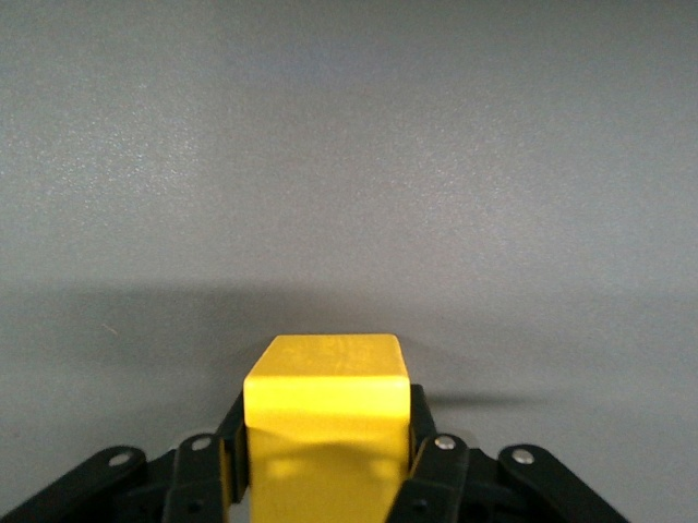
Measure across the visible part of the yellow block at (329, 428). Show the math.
Actual size ~ 4.7 cm
Opposite edges: (248, 428), (408, 428)
Size in pixels = 408 - 248 = 160 px
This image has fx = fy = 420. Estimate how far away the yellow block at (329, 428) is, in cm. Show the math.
Depth = focal length * actual size / size in pixels = 420 * 4.7 / 160 = 12.3 cm
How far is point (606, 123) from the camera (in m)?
0.172
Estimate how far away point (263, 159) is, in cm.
16.9
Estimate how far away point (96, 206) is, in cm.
16.8
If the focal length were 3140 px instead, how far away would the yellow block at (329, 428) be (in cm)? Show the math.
Depth = focal length * actual size / size in pixels = 3140 * 4.7 / 160 = 92.2 cm
